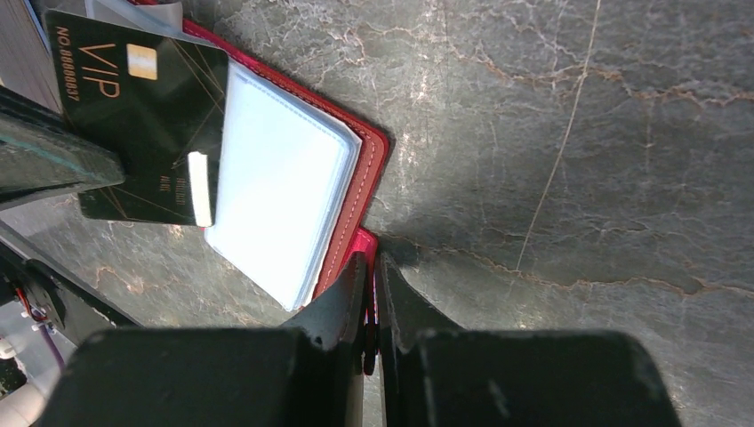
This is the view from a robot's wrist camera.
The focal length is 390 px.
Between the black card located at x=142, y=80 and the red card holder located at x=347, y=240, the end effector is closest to the red card holder.
